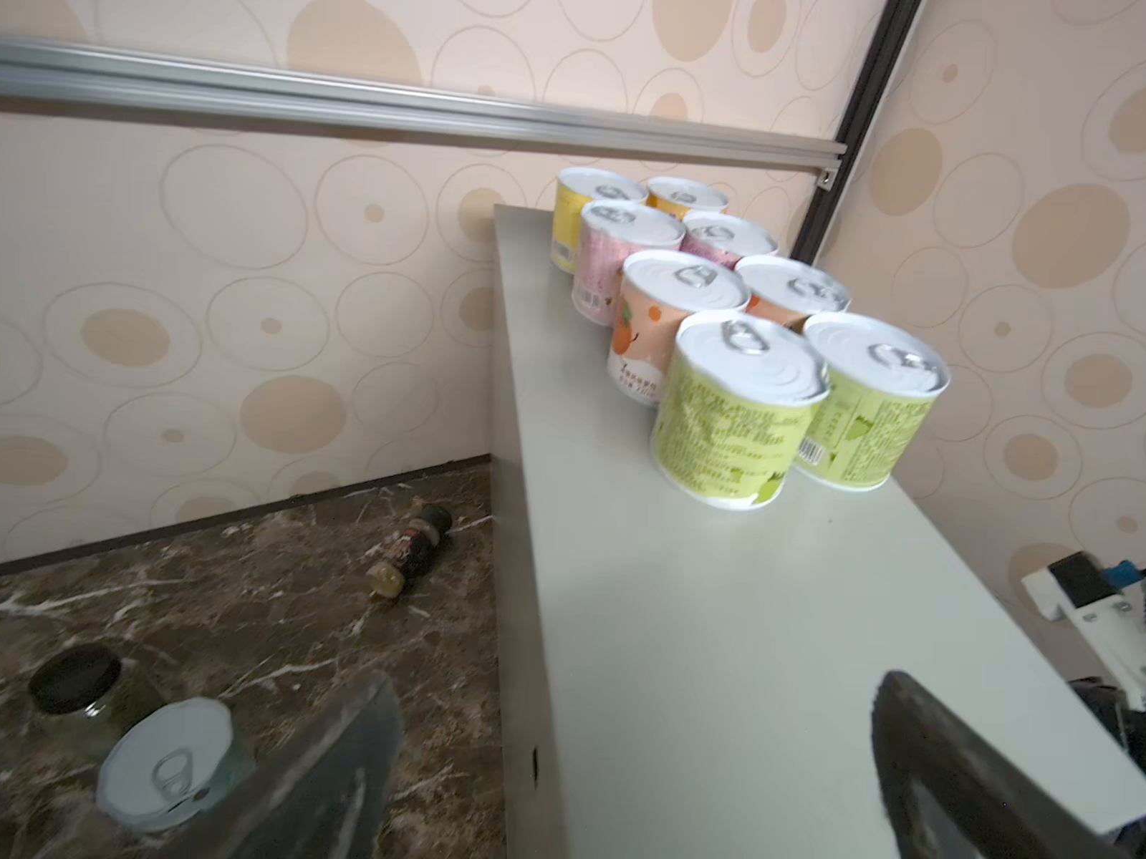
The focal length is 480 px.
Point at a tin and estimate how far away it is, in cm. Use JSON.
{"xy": [889, 377], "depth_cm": 24.0}
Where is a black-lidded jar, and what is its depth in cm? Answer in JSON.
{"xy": [91, 696], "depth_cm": 33.8}
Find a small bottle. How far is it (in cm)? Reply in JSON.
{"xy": [406, 559], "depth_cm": 53.7}
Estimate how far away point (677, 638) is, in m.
0.181
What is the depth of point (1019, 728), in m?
0.180
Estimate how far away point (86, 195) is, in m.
0.388
